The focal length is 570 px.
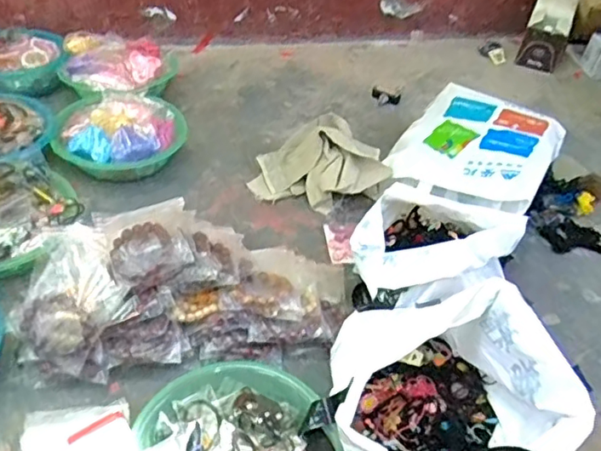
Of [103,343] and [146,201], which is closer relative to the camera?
[103,343]

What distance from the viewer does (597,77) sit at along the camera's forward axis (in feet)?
5.436

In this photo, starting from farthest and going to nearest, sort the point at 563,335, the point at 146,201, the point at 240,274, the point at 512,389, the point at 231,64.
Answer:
the point at 231,64 → the point at 146,201 → the point at 563,335 → the point at 240,274 → the point at 512,389

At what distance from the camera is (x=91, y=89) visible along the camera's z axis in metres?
1.125

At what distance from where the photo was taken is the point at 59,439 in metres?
0.680

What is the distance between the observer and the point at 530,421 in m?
0.673

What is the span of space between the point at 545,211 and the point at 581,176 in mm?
203

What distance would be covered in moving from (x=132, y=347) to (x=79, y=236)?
0.562ft

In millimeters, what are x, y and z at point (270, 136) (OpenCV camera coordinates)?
(-65, -192, 1220)

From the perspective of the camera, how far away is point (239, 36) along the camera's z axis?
152.3 cm

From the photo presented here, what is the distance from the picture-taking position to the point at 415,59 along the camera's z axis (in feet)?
5.443

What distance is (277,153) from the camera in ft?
3.677

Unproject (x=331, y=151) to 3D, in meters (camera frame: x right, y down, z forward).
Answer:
(0.058, -0.139, 1.056)

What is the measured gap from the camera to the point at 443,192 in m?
0.998

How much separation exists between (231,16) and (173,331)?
98.0 centimetres

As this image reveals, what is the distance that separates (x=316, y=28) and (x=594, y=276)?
0.985 meters

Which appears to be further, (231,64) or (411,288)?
(231,64)

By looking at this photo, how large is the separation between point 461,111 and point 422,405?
659 millimetres

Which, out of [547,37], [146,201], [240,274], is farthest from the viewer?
[547,37]

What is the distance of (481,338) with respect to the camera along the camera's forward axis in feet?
2.320

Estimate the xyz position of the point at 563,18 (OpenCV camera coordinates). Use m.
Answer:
(0.762, -0.601, 1.642)

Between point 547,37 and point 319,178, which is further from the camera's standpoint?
point 547,37

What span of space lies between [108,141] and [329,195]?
15.96 inches
